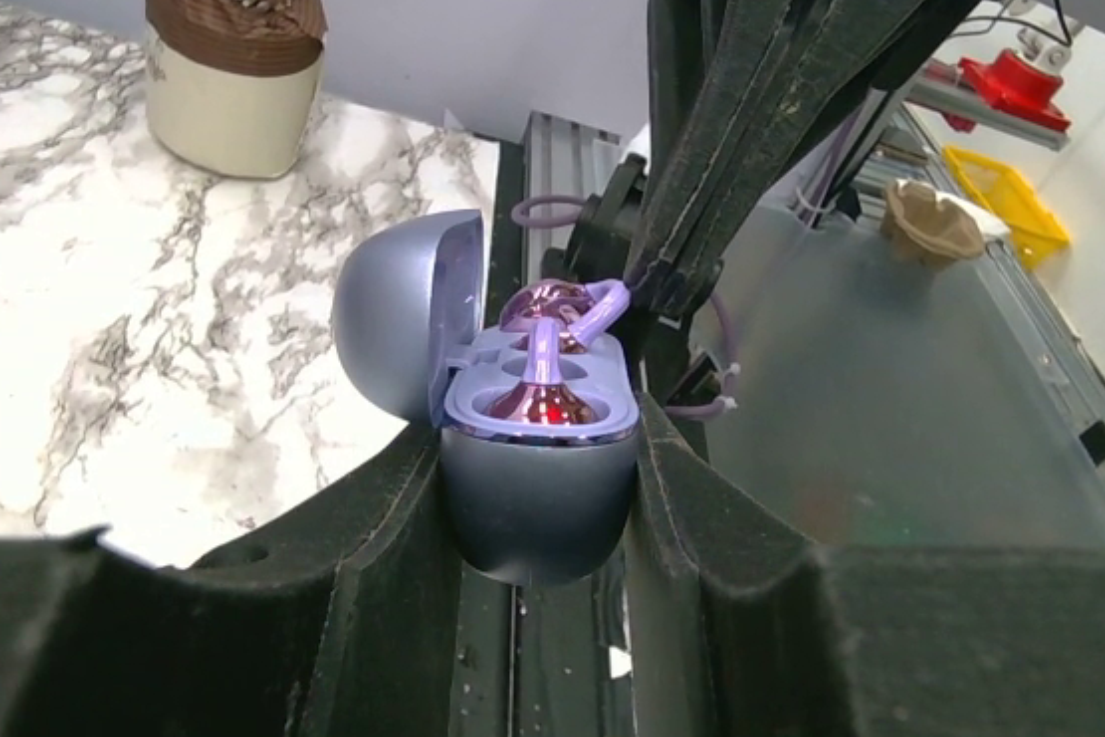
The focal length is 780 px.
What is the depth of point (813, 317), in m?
0.684
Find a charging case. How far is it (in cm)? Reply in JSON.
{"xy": [538, 492], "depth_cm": 9.6}
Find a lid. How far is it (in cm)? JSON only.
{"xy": [409, 285], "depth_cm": 12.4}
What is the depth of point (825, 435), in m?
0.577
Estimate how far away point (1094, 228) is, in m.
2.426
